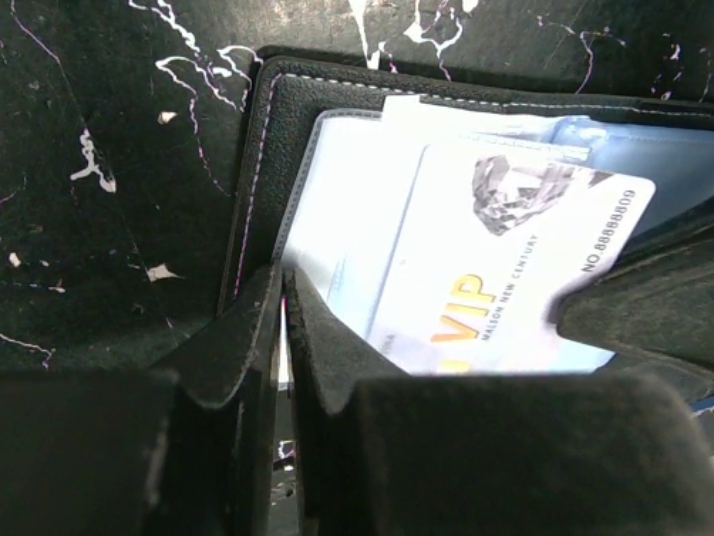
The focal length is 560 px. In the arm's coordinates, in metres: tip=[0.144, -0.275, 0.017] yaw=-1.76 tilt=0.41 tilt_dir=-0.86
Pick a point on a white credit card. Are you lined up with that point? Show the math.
White credit card: at (508, 228)
Where the gripper would land: (278, 270)
Offset right in the image ≈ 0.057 m
Offset up in the image ≈ 0.015 m
Image right, in the arm's axes = (cos(yaw), sin(yaw)) = (cos(-1.76), sin(-1.76)) = (-0.188, -0.982)
Image up, in the arm's axes = (-sin(yaw), cos(yaw)) = (0.982, -0.188)
Move = offset right * image right + offset up * image up = 0.057 * (-0.188, -0.982) + 0.015 * (0.982, -0.188) = (0.004, -0.059) m
New position = tip + move = (0.144, -0.275) + (0.004, -0.059) = (0.148, -0.334) m
Distance to move = sqrt(0.004^2 + (-0.059)^2) = 0.059 m
Lined up (within 0.02 m)? 0.059 >= 0.02, so no
